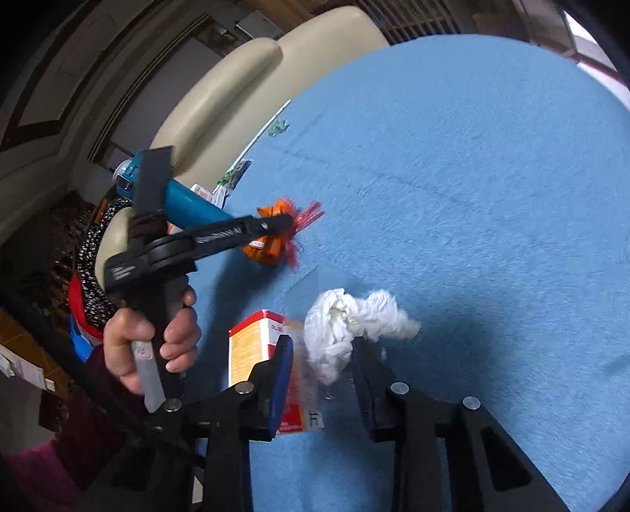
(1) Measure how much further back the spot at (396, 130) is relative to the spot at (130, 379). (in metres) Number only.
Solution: 0.065
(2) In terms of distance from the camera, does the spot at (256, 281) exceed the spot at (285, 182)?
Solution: No.
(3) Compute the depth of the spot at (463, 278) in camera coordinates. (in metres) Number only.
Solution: 0.127
